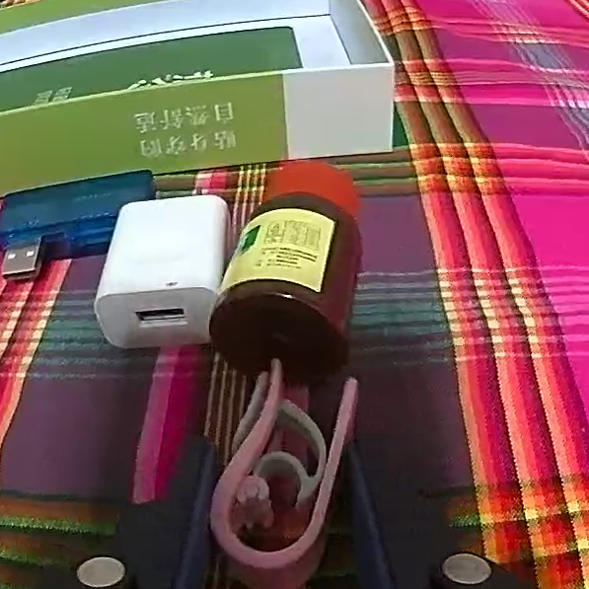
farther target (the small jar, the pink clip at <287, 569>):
The small jar.
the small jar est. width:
0.028 meters.
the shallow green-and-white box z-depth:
0.301 meters.
